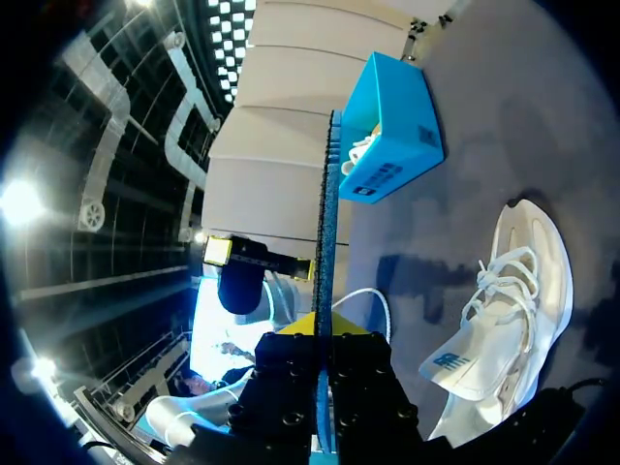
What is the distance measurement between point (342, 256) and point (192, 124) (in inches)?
232.59

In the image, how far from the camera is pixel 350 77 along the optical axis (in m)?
1.616

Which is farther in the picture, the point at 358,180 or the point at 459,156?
the point at 358,180

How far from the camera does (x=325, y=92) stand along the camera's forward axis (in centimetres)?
175.9

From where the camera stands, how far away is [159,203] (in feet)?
13.232

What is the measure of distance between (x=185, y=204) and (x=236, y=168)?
15.753ft

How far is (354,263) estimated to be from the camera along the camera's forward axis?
31.03 inches

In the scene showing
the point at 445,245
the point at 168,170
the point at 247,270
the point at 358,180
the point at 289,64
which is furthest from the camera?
the point at 168,170

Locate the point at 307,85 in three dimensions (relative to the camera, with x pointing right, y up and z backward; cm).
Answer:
(-17.0, 159.3, -169.0)

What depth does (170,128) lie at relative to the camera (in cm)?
360.1

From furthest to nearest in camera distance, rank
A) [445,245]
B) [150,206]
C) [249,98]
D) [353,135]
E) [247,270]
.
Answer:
[150,206], [249,98], [353,135], [445,245], [247,270]

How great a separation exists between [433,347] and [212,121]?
23.876 feet

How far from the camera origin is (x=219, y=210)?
171.2 centimetres

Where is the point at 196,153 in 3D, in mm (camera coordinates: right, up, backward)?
(-3931, 2615, -4995)

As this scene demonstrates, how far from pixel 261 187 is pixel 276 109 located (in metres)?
0.966

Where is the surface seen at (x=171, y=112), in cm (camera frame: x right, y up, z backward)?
(-396.7, 328.1, -344.0)

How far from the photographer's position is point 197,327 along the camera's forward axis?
4.712ft

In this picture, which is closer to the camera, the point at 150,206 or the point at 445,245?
the point at 445,245

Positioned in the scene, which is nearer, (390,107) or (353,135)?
(390,107)

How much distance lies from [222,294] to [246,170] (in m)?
1.673

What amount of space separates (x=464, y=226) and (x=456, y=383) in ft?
0.867

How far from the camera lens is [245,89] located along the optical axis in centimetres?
166.2

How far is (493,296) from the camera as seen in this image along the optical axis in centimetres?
12.8
